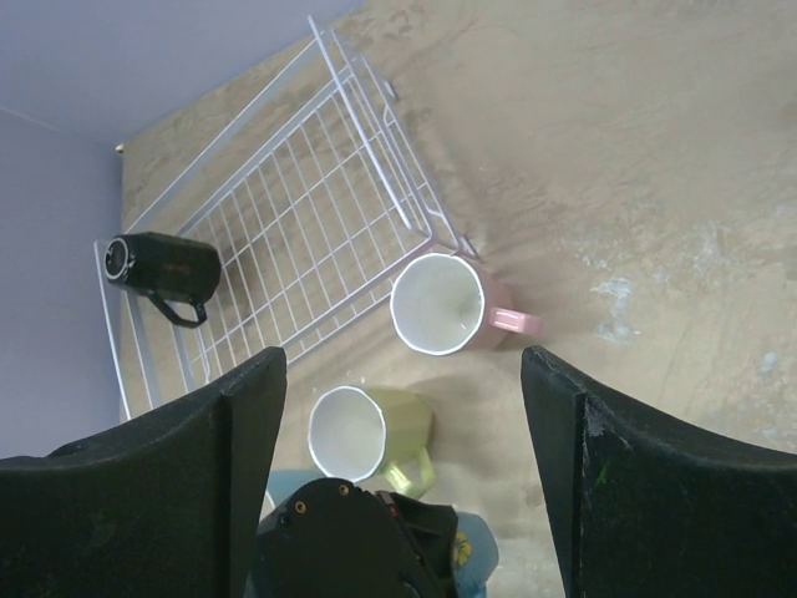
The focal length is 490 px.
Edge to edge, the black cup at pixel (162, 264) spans 3.3 inches.
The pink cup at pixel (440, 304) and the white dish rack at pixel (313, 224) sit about 9.3 inches from each other.
